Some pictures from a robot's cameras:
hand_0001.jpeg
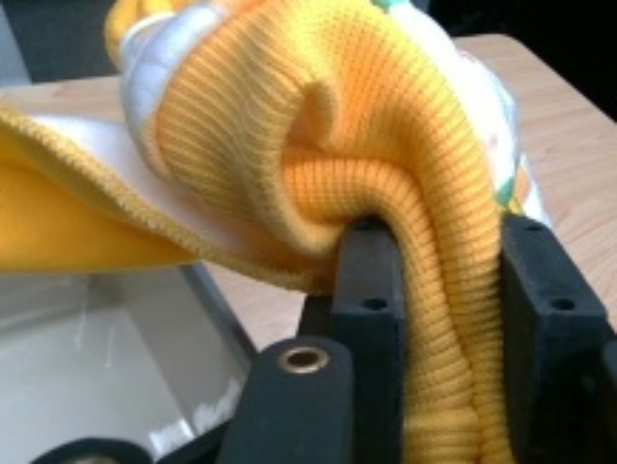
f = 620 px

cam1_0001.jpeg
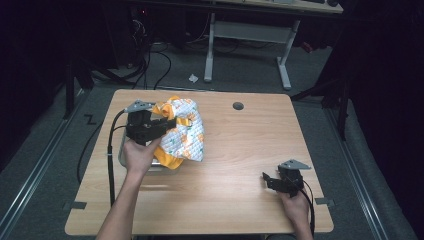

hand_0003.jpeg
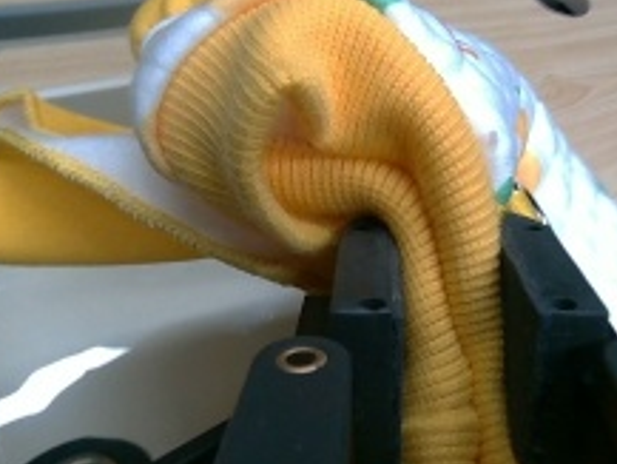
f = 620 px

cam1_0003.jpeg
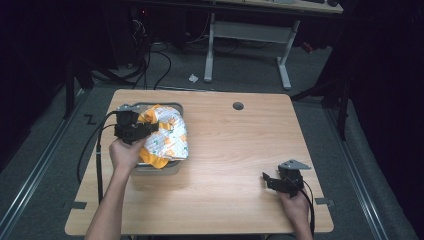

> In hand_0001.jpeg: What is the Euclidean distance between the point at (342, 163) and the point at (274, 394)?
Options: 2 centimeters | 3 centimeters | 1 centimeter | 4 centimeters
4 centimeters
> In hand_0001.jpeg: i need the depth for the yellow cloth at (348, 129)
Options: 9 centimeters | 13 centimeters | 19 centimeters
9 centimeters
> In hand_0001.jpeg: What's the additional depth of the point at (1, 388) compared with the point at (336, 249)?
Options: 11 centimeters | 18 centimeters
18 centimeters
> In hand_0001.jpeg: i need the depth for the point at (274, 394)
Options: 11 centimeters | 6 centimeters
6 centimeters
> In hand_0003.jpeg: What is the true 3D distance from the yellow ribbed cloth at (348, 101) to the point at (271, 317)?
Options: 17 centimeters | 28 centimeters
17 centimeters
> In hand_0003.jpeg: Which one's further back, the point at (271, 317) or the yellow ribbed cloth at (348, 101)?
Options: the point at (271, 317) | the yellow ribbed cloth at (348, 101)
the point at (271, 317)
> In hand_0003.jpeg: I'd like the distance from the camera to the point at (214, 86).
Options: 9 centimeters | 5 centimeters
9 centimeters
